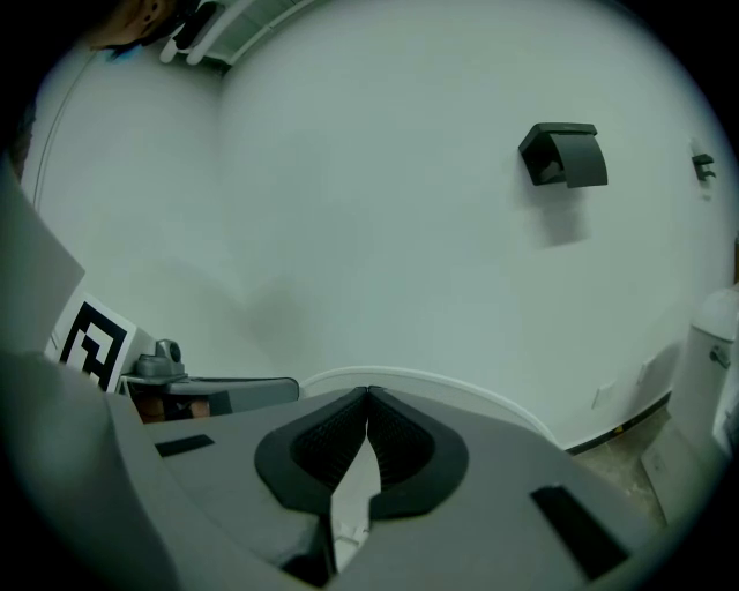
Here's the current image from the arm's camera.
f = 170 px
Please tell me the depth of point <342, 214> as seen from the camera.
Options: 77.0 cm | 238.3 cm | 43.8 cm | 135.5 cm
43.8 cm
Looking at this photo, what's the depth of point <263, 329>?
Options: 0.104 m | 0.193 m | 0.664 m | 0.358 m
0.664 m
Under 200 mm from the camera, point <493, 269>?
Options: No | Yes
No
